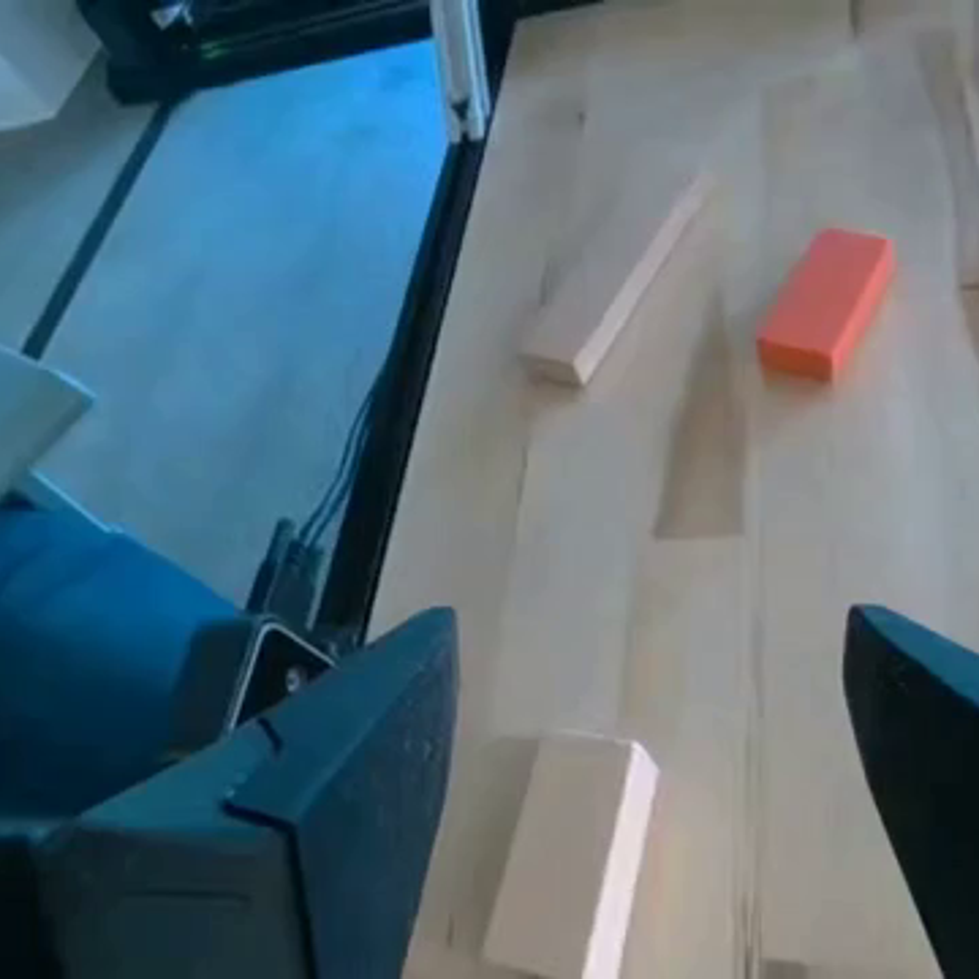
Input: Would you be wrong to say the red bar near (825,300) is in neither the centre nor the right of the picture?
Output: Yes
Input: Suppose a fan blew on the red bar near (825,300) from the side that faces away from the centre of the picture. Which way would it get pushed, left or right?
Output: Left
